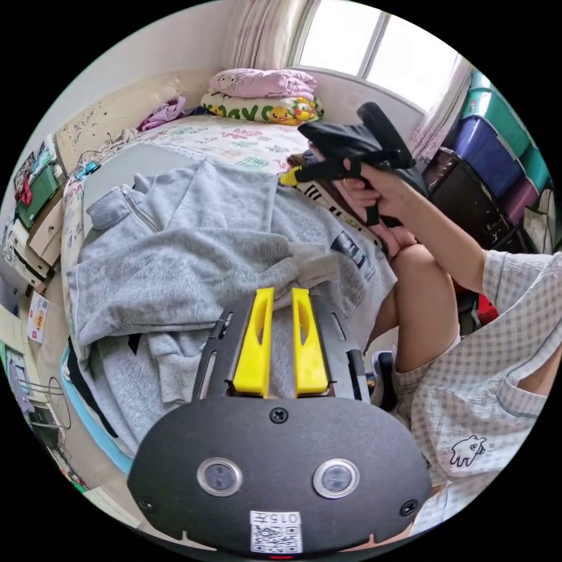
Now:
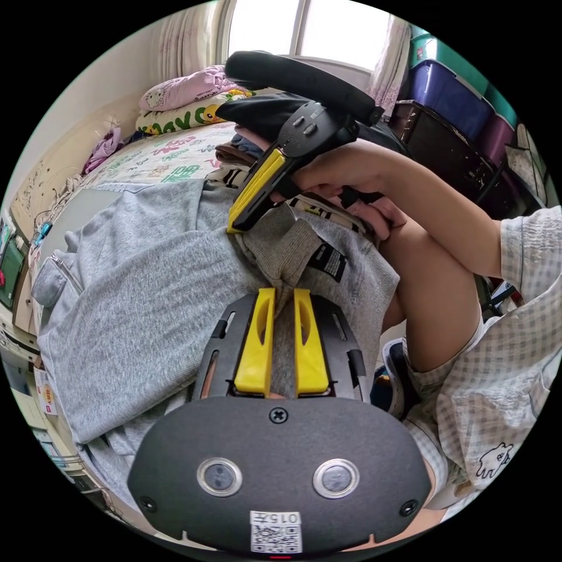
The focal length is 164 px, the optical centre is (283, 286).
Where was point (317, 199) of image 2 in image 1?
[353, 216]
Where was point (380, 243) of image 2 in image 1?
[390, 258]
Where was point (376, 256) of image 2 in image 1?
[385, 263]
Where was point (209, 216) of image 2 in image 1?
[282, 205]
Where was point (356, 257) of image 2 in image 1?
[372, 259]
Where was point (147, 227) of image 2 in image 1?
[230, 196]
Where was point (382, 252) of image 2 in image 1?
[390, 265]
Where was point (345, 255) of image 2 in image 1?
[365, 256]
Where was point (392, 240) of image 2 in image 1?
[399, 256]
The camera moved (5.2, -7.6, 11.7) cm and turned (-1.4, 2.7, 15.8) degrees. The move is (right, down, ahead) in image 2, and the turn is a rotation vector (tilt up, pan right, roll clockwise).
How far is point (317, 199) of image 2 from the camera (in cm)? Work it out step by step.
Same point in image 1: (353, 216)
Lens distortion: too large to triangulate
Depth ≈ 30.9 cm
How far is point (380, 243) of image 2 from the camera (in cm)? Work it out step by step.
Same point in image 1: (390, 258)
Lens distortion: too large to triangulate
Depth ≈ 29.4 cm
